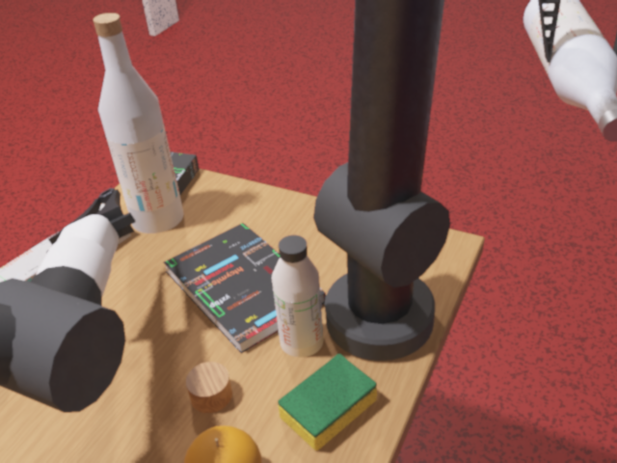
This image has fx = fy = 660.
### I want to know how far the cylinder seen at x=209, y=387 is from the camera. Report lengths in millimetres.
The cylinder seen at x=209, y=387 sits about 697 mm away.

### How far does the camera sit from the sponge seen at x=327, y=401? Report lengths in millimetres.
673 mm, roughly.

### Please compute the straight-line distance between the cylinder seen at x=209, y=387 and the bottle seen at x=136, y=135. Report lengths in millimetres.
Roughly 345 mm in a straight line.

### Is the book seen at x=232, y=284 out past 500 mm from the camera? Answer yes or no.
Yes.

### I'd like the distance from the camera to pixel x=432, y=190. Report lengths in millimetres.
Pixel x=432, y=190 sits about 2086 mm away.

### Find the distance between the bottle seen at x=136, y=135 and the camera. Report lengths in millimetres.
I'd say 850 mm.

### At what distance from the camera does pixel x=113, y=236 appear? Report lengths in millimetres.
Roughly 687 mm.

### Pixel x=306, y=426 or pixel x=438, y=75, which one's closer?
Pixel x=306, y=426 is in front.

